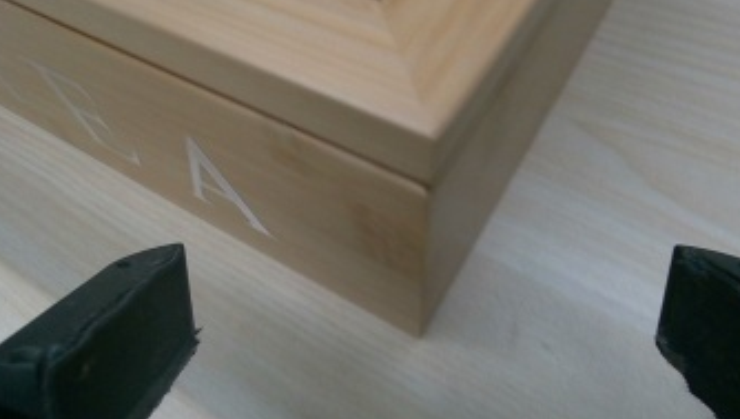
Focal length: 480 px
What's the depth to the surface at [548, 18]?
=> 10 centimetres
